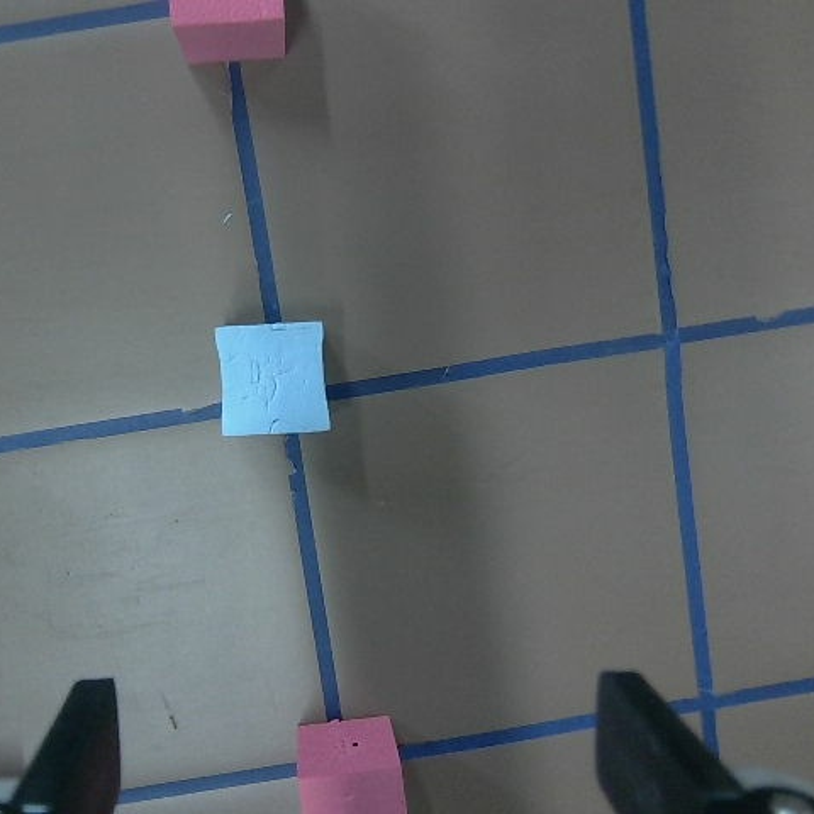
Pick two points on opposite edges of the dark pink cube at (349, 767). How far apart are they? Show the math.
Real size: about 6.0 cm
Endpoints: (297, 772), (400, 764)
Apparent size = sqrt((400 - 297)^2 + (772 - 764)^2) = 103 px
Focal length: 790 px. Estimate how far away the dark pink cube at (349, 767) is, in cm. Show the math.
Distance from the camera = focal length * real size / apparent size = 790 * 6.0 / 103 = 46.0 cm
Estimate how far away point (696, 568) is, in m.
0.497
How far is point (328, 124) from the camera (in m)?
0.466
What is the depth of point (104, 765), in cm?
13.6
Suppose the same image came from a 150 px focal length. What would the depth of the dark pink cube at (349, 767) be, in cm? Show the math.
Distance from the camera = focal length * real size / apparent size = 150 * 6.0 / 103 = 8.7 cm
